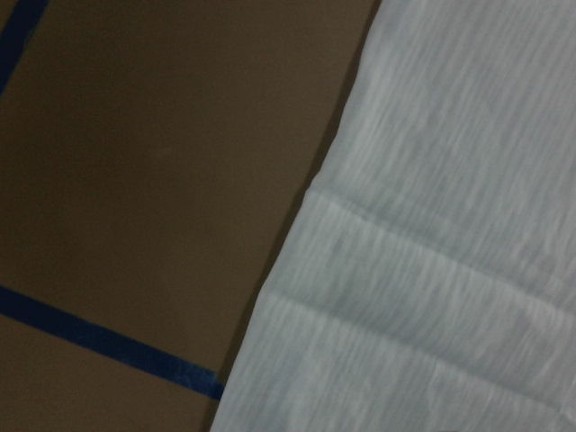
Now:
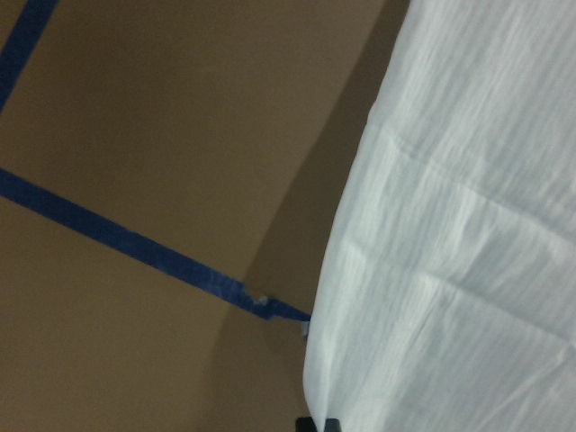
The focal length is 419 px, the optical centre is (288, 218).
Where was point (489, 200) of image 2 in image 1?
[460, 264]
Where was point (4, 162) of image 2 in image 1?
out of view
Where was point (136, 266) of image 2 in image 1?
[98, 361]
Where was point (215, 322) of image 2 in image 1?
[184, 413]
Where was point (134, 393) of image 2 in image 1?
out of view
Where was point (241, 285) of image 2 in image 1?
[212, 374]
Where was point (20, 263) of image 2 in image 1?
out of view
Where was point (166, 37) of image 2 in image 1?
[119, 124]
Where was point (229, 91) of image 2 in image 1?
[187, 174]
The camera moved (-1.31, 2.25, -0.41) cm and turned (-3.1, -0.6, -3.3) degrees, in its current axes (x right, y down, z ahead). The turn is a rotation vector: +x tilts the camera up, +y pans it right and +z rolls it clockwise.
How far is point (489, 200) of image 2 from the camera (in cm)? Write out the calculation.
In image 1: (460, 264)
Lens distortion: small
Without the rotation = (460, 264) rotated by (3.1, 0.6, 3.3) degrees = (462, 251)
Disparity in y = 251 − 200 = 51 px
Pixels from centre = 251 − 218 = 33 px
Depth = (focal length × move down − pixels from centre × move ahead) / disparity = (419 × 2.25 − 33 × (-0.41)) / 51 = (942.75 − (-13.53)) / 51 = 956.28 / 51 = 18.8 cm
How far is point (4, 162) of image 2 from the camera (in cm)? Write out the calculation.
In image 1: out of view, so can't triangulate
Depth by eye ≈ 16.1 cm
